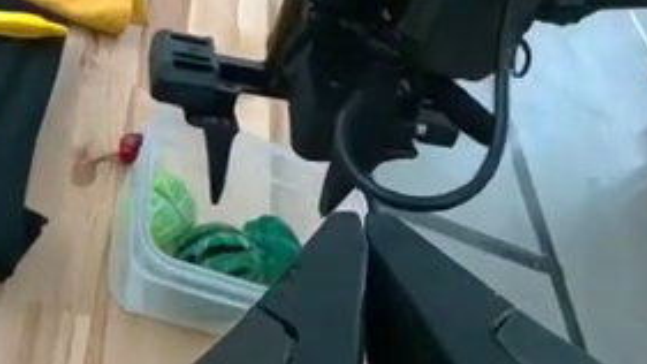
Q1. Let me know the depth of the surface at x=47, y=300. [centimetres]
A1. The surface at x=47, y=300 sits about 45.7 centimetres away.

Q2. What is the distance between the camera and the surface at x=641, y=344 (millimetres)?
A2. The camera is 2523 millimetres from the surface at x=641, y=344.

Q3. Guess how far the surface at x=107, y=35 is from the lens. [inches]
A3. About 24.1 inches.

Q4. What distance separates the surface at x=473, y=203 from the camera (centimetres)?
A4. Somewhere near 240.3 centimetres.

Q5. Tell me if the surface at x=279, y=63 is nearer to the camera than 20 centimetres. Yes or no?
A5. No

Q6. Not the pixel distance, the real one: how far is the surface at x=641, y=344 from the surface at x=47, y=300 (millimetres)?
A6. ~2440 millimetres

